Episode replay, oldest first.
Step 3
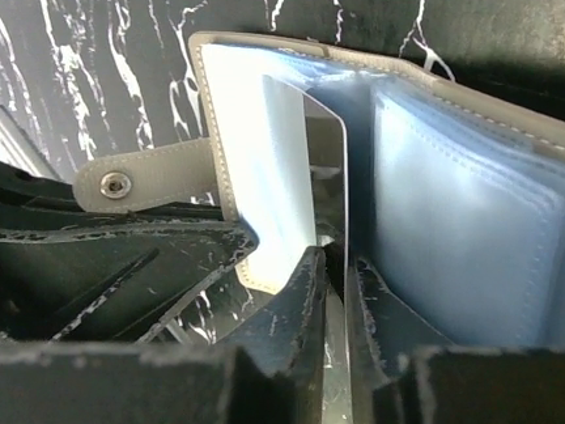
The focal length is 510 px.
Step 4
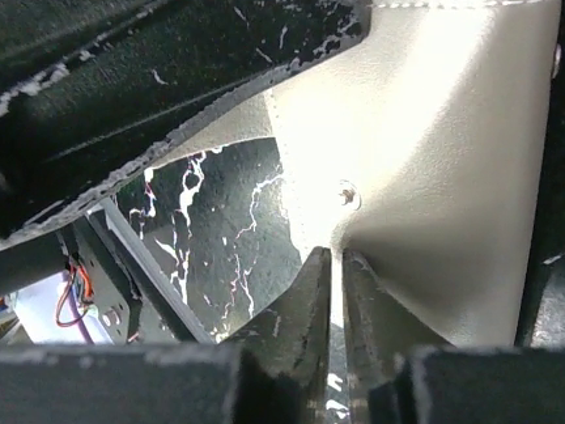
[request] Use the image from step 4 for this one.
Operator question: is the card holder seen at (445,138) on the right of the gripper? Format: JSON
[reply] {"answer": true}
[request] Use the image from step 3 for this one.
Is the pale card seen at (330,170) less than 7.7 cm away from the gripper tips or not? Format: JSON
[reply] {"answer": true}
